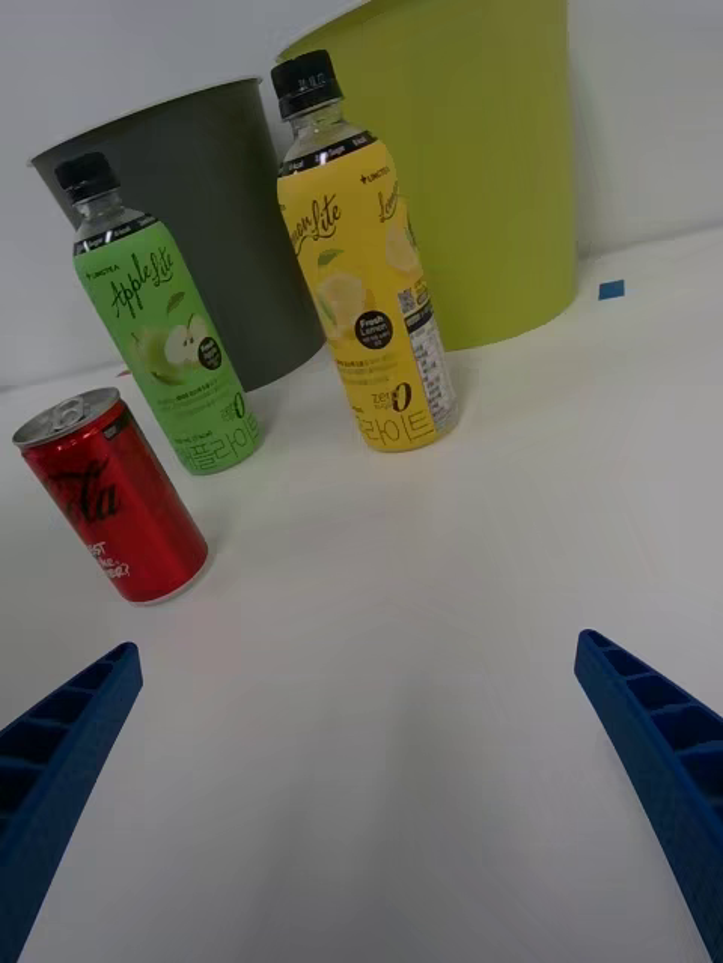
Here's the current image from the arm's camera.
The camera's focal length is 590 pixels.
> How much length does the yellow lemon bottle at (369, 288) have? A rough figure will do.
approximately 8 inches
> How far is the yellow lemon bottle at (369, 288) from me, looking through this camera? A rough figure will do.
approximately 12 inches
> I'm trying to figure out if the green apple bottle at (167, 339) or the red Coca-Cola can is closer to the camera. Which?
the red Coca-Cola can
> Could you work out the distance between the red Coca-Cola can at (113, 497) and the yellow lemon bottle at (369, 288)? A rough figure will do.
approximately 6 inches
